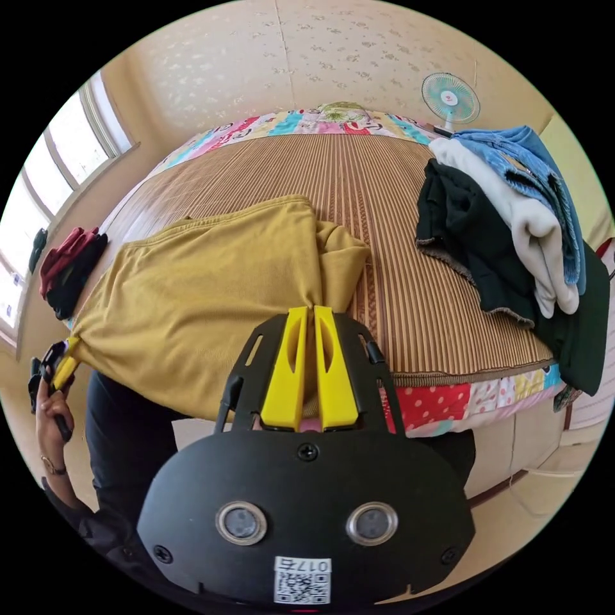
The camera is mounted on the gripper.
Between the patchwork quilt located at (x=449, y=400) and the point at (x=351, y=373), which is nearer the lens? point at (x=351, y=373)
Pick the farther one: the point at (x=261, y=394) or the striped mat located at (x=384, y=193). striped mat located at (x=384, y=193)
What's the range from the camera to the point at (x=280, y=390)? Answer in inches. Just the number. 2.8
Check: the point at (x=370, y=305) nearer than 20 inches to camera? yes
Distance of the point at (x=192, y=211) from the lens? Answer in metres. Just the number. 0.336
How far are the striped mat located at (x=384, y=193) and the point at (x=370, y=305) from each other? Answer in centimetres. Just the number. 26.1
